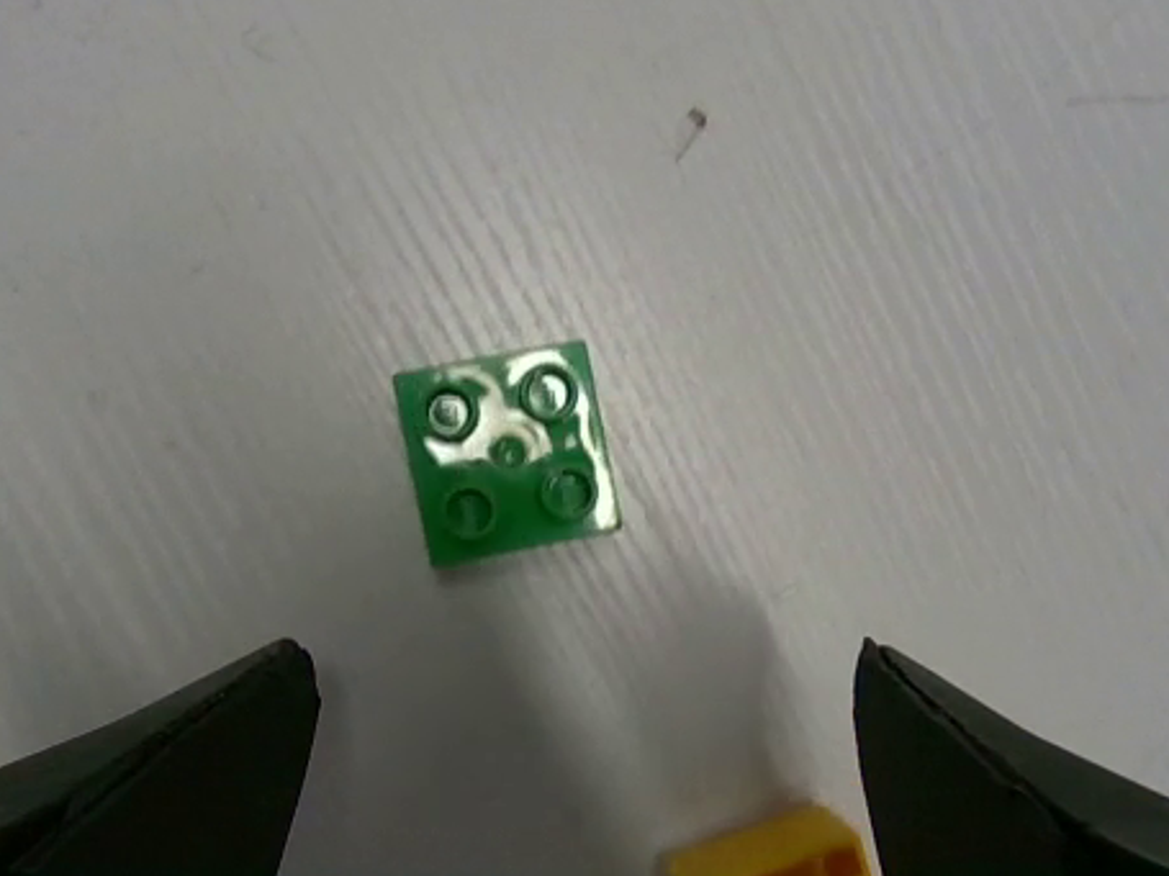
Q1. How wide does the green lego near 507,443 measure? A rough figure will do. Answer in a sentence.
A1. From the image, the width of the green lego near 507,443 is estimated at 3 centimeters.

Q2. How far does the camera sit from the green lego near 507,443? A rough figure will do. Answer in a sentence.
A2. From the lens, the green lego near 507,443 is about 16 centimeters away.

